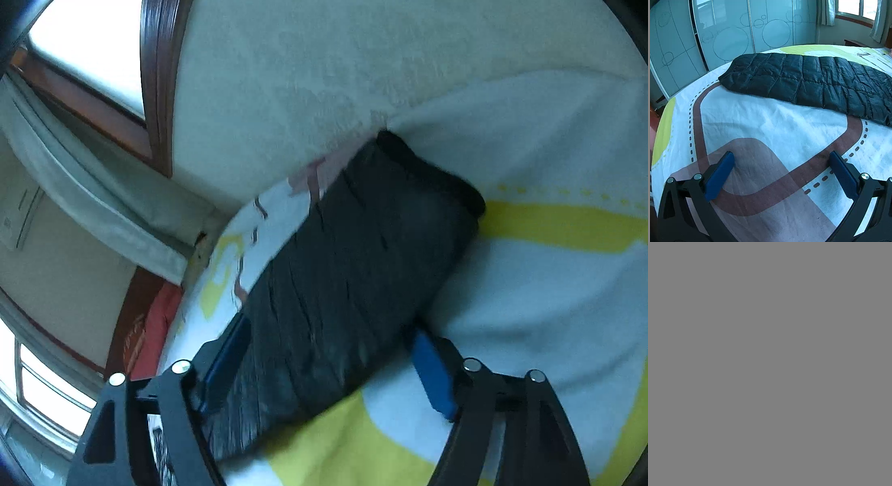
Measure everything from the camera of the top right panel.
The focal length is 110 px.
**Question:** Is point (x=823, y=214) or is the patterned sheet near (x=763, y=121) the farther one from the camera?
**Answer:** the patterned sheet near (x=763, y=121)

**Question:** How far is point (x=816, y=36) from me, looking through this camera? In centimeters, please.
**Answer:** approx. 162 centimeters

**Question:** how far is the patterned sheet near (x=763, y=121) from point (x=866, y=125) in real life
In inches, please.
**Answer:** approx. 5 inches

